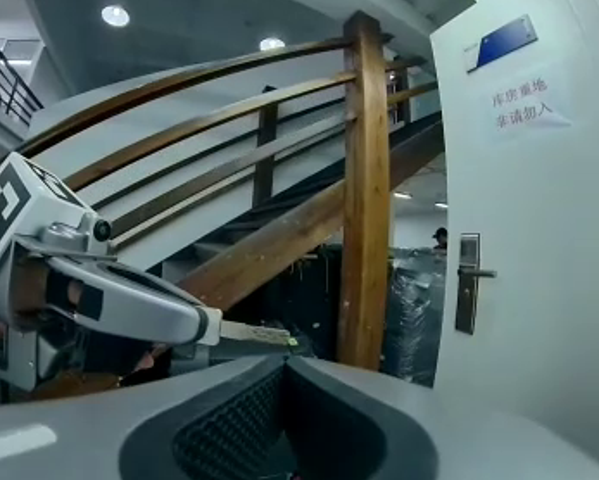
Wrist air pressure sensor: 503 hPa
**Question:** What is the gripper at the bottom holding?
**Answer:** Nothing that can be seen

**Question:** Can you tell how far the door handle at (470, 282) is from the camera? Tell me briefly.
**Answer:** The distance from the camera to the door handle at (470, 282) is 79.4 cm.

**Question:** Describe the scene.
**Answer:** A wooden staircase with railings and a thick post rises inside a building with pale walls and ceiling lights. On the right is a white door with a metal handle and a paper sign in red Chinese characters. Parts of robotic or gripper equipment fill the left and bottom of the view, and plastic-wrapped items stand behind the post.

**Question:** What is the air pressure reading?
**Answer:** 503 hPa

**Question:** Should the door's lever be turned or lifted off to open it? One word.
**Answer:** Turned

